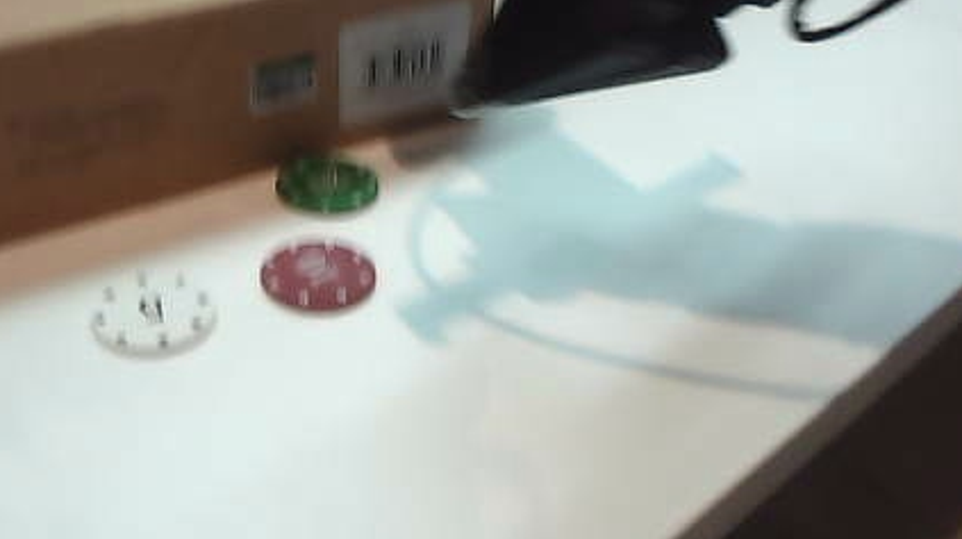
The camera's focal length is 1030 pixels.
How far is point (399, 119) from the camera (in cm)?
41.2
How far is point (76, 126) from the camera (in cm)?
33.6
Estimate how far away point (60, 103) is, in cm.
32.9
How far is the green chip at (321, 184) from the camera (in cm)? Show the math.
True span ≈ 3.8 cm
Edge pixels: (276, 184), (378, 184)
Apparent span = 378 - 276 = 102 px
Depth = focal length · true span / apparent span = 1030 · 3.8 / 102 = 38.4 cm
